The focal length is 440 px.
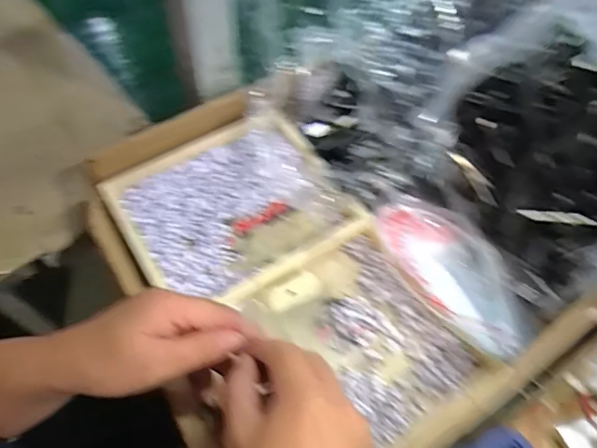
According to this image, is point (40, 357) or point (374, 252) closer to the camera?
point (40, 357)

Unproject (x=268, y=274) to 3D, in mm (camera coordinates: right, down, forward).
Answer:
(-27, 43, 372)

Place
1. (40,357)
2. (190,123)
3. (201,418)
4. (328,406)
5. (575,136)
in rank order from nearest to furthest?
(328,406) → (40,357) → (201,418) → (575,136) → (190,123)

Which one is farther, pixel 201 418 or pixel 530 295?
pixel 530 295

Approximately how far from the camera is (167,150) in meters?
0.428

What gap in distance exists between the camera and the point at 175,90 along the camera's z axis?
21.56 inches

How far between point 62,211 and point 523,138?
0.416 meters

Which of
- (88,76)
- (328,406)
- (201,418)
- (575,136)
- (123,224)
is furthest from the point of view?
(88,76)

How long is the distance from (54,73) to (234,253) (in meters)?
0.360

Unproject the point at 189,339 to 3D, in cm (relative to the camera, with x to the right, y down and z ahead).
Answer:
(-6.6, 7.0, 25.6)

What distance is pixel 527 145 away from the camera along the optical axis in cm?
36.4

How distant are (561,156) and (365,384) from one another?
0.755ft

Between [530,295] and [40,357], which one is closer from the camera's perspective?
[40,357]

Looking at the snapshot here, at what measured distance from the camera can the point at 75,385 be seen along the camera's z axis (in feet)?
0.784

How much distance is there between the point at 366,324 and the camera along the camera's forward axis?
0.363 meters

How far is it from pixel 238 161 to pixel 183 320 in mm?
215

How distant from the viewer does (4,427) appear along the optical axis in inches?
10.30

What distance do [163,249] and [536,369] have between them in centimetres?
30.0

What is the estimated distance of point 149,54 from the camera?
572 millimetres

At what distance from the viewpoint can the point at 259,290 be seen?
0.368m

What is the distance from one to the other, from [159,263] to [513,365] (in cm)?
28.2

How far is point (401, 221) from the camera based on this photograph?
0.387 m

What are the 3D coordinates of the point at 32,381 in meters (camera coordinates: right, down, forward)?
(-0.154, 0.091, 0.237)
